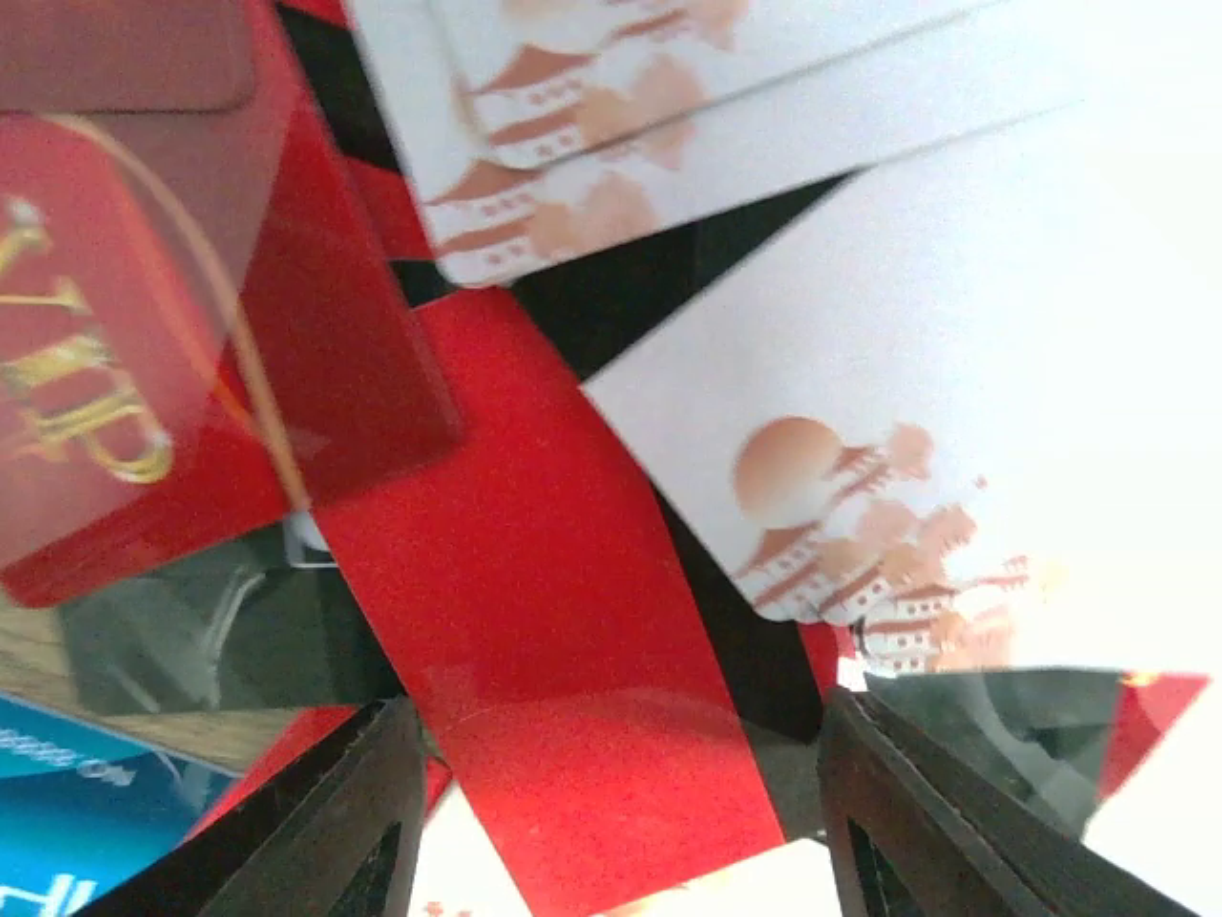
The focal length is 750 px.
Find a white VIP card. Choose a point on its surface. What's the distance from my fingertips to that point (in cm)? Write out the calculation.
Where the fingertips would meet: pixel (623, 737), depth ≈ 9.5 cm
White VIP card: pixel (969, 348), depth ≈ 7.7 cm
Forward = object depth - fingertip depth = 7.7 - 9.5 = -1.8 cm
Right of the fingertips ≈ 3.6 cm
Down from the fingertips ≈ -4.7 cm
Straight-line distance = √(forward² + right² + down²) = √((-1.8)² + 3.6² + (-4.7)²) = 6.2 cm
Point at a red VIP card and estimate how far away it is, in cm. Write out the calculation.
Pixel: (218, 371)
Edges: (54, 117), (244, 532)
Size in the image = √((244 - 54)² + (532 - 117)²) = 456 px
Real size ≈ 4.1 cm
Distance from the camera = focal length × real size / size in the image = 750 × 4.1 / 456 = 6.7 cm
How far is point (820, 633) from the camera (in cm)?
8.8
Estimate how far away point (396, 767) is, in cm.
8.6
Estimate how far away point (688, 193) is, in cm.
7.0
